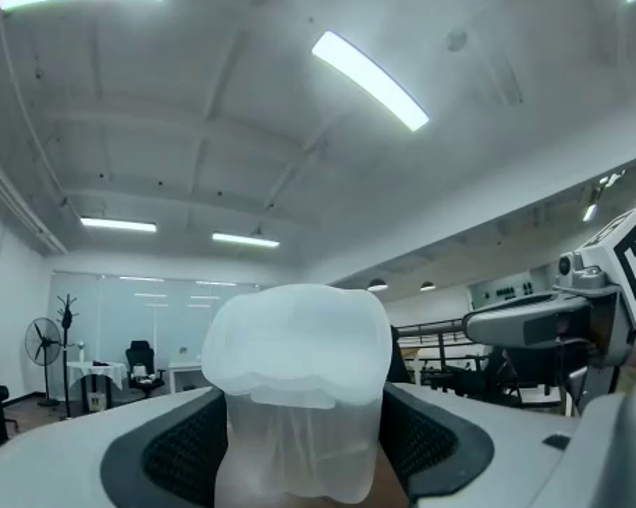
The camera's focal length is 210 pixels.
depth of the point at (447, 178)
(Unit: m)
It's about 2.641 meters away.
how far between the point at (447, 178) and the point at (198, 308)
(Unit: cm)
Looks like 473.5 centimeters.
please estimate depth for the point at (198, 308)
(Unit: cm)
Maybe 366.5 centimeters.
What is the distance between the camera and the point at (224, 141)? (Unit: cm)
About 250.5 centimeters.
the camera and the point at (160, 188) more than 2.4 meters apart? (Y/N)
Y
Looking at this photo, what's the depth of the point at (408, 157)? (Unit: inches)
That's 123.4 inches.
